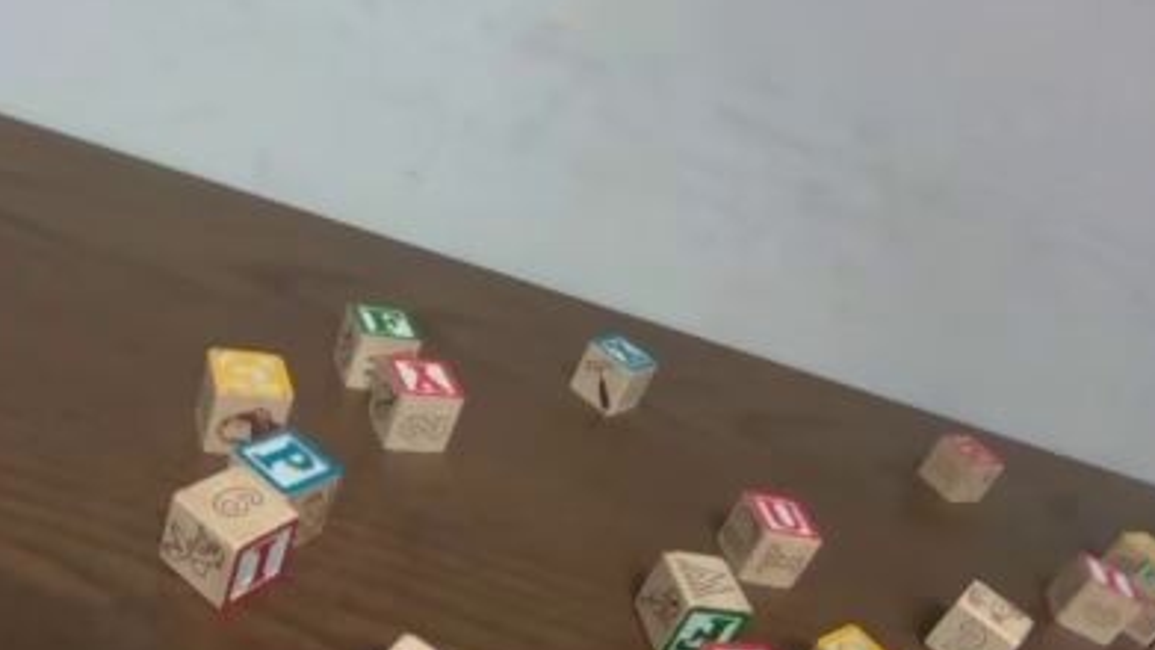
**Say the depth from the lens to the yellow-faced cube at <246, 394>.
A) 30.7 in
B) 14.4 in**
B)

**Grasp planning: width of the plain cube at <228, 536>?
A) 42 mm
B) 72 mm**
A)

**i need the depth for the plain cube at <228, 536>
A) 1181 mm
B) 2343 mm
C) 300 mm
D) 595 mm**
C)

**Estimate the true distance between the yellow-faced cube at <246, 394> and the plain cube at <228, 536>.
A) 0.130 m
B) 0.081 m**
B)

